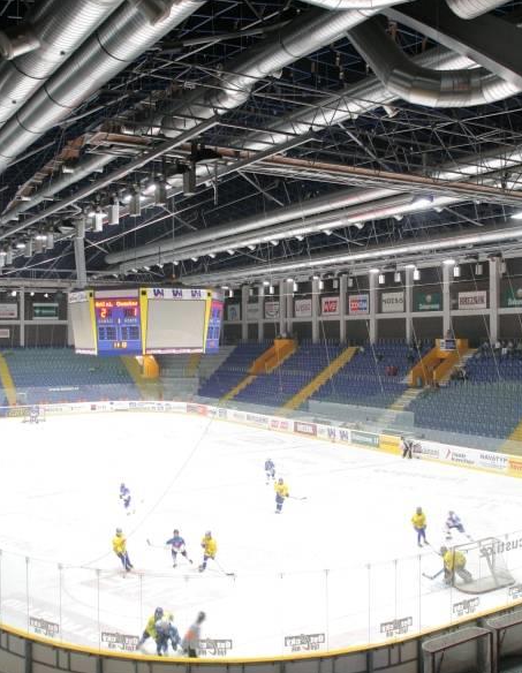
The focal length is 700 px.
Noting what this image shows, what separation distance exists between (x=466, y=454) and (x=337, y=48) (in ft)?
65.3

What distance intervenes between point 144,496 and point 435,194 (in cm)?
1362

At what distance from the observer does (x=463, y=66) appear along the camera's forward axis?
1133cm

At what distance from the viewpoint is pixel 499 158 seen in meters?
17.7

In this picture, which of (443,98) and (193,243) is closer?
(443,98)

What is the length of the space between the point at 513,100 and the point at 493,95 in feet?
21.4

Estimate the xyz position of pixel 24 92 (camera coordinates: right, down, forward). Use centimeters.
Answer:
(-335, -346, 970)

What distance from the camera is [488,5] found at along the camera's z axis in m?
7.07

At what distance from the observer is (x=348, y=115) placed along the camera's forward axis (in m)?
14.5

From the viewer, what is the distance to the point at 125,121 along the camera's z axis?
14.4 metres

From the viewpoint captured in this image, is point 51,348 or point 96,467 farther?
point 51,348

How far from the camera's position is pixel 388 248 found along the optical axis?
30.7 m

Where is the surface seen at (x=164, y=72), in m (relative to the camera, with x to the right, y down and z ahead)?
(-1.94, -5.30, 13.77)

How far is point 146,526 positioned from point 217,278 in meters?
27.4

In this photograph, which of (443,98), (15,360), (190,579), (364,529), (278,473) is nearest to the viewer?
(443,98)

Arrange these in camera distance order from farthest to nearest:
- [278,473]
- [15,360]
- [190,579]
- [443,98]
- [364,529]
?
[15,360]
[278,473]
[364,529]
[190,579]
[443,98]

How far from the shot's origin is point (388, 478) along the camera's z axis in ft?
89.2

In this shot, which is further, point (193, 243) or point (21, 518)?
point (193, 243)

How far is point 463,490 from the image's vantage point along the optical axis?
81.3ft

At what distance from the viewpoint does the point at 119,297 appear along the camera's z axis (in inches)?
823

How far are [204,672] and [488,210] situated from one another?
21.4 meters

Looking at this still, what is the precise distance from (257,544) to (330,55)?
39.1ft

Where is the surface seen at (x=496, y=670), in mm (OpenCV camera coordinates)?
(3770, 5349, 11820)
